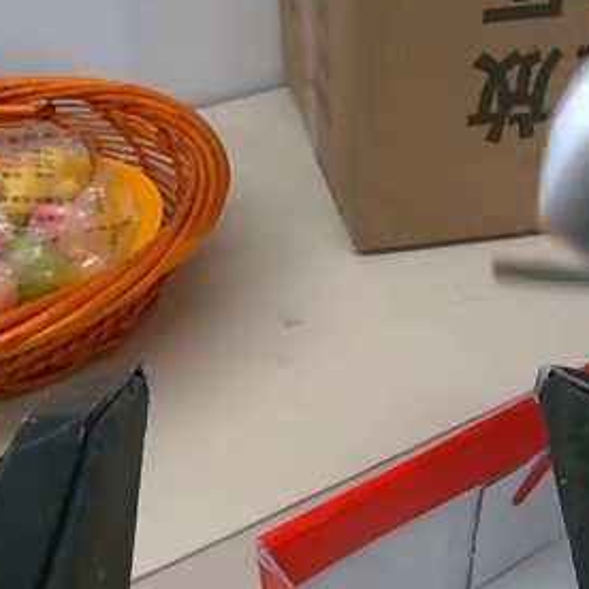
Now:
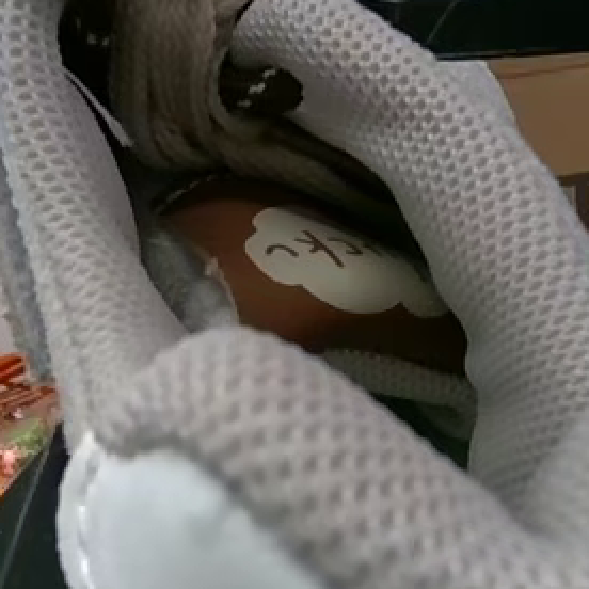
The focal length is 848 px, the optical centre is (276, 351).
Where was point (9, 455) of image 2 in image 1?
out of view
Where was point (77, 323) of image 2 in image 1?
moved
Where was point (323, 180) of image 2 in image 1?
moved
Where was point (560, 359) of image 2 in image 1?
out of view
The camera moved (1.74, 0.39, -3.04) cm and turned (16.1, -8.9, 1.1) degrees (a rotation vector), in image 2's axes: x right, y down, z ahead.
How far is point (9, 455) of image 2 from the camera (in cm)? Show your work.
Match in image 1: out of view, so can't triangulate
Depth by eye ≈ 47.3 cm
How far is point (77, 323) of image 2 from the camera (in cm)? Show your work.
Match in image 1: it moved, so can't triangulate
Depth by eye ≈ 6.1 cm
